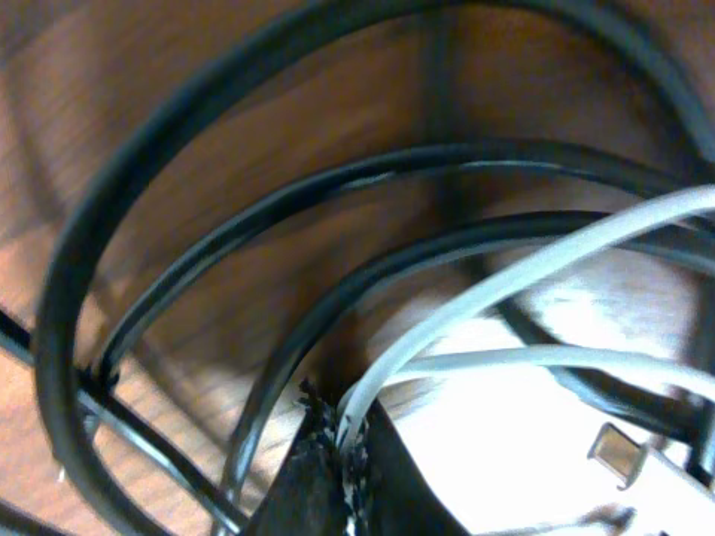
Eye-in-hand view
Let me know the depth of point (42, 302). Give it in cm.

8.5 centimetres

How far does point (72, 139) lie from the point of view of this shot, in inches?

3.1 inches

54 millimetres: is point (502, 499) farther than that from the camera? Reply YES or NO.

YES

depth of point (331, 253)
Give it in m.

0.083 metres

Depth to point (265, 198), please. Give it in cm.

7.9 centimetres

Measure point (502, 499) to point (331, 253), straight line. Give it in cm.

6.6 centimetres

